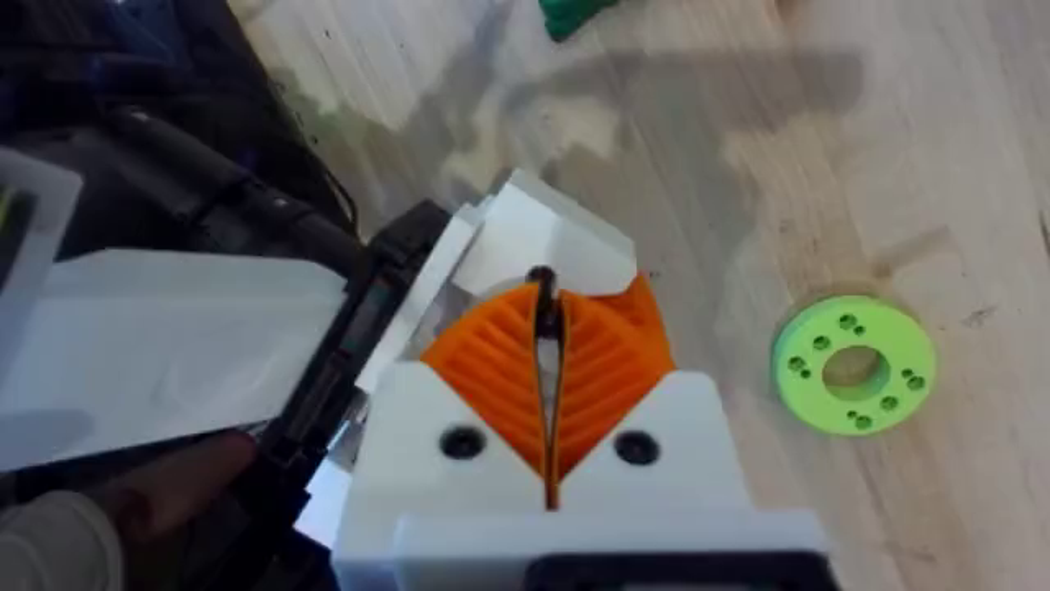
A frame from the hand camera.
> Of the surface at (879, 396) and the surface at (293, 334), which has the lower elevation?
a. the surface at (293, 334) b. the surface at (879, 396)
b. the surface at (879, 396)
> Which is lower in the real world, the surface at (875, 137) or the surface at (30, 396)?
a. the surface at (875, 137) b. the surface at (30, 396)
a. the surface at (875, 137)
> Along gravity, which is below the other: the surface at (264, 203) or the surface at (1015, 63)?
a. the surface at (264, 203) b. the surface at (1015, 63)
b. the surface at (1015, 63)
